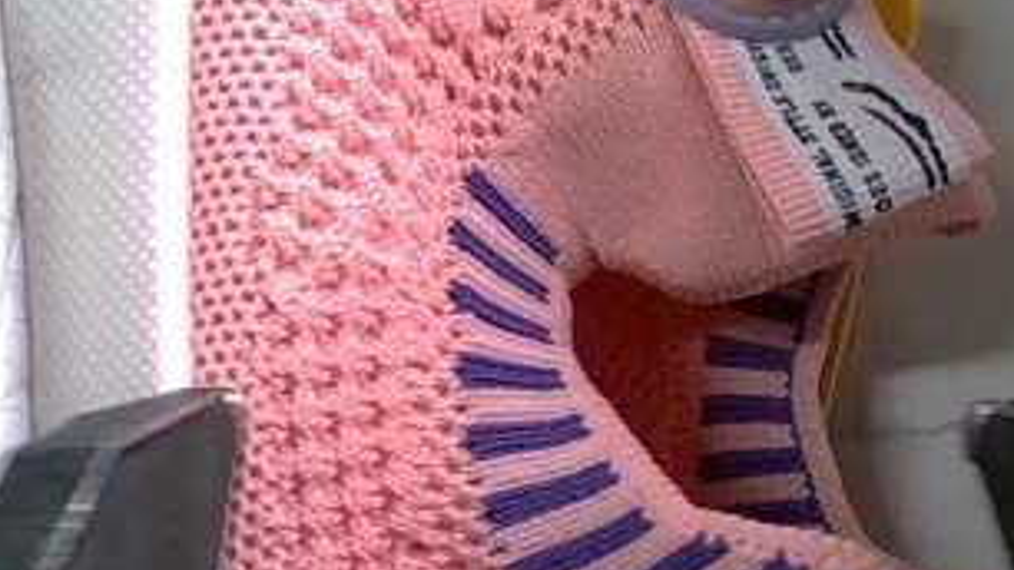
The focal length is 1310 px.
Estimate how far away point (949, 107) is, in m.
0.115
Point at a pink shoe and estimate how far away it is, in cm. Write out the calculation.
Pixel: (541, 81)
Edges: (30, 277), (985, 169)
Apparent size = √((985 − 30)² + (277 − 169)²) = 961 px
Actual size ≈ 8.1 cm
Distance = focal length × actual size ÷ apparent size = 1310 × 8.1 ÷ 961 = 11.0 cm
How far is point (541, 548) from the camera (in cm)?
10.5
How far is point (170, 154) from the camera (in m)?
0.107
